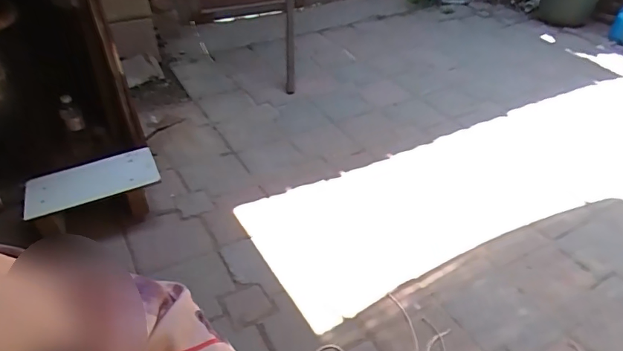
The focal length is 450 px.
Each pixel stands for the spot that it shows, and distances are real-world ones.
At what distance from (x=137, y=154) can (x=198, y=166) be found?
0.722ft

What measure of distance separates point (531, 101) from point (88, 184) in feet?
5.574

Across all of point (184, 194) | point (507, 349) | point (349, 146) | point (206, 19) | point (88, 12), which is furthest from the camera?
point (206, 19)

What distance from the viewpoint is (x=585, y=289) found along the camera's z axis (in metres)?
1.143

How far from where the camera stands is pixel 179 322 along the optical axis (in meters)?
0.344

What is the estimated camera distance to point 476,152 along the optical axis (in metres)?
1.692

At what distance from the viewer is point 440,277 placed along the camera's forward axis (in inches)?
45.48

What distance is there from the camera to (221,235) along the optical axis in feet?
4.130

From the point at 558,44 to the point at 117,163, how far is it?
231.6cm

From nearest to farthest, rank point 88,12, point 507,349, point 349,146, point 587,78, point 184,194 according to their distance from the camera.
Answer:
point 507,349 < point 88,12 < point 184,194 < point 349,146 < point 587,78

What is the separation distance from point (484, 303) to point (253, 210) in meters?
0.687

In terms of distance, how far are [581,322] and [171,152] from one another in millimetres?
1306

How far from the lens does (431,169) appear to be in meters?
1.653

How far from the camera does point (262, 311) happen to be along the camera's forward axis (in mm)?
1065

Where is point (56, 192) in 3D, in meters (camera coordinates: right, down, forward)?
(-0.697, 0.046, 1.235)

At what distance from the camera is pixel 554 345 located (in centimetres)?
101.3

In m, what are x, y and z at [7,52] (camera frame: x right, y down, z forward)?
(-0.904, -0.366, 1.343)

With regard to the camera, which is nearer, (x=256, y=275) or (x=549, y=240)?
(x=256, y=275)

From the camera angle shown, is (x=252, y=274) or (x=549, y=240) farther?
(x=549, y=240)

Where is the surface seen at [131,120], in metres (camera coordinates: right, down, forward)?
(-0.616, -0.189, 1.542)

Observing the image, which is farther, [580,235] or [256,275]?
[580,235]

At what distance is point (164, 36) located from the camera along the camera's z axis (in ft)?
8.092

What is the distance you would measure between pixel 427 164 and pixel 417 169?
51 mm
